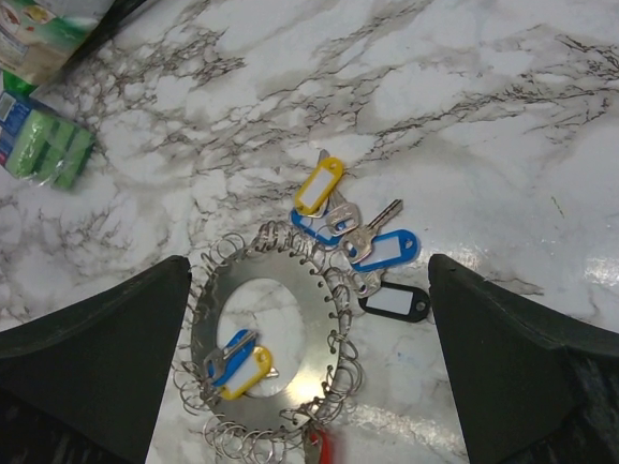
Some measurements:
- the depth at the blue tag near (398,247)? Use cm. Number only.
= 27.4
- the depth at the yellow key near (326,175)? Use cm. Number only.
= 31.2
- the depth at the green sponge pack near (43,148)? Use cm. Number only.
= 44.9
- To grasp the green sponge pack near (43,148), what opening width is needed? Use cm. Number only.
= 9.9
